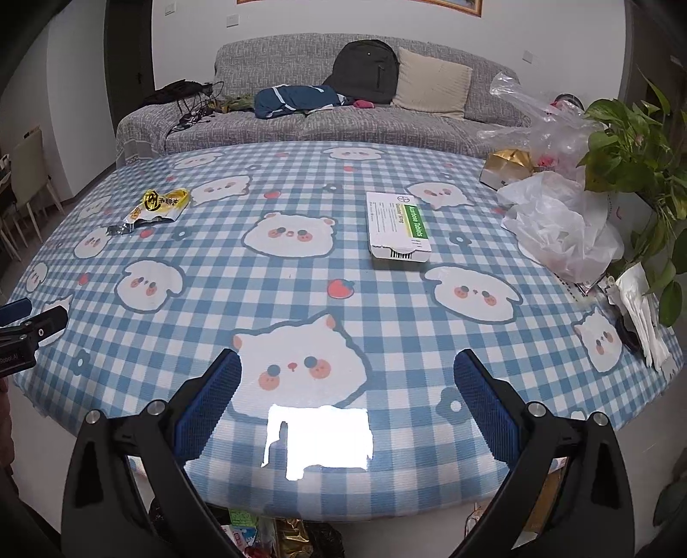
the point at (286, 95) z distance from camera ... 100.0 centimeters
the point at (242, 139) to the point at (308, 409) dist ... 101.4 centimeters
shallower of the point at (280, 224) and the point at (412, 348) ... the point at (412, 348)
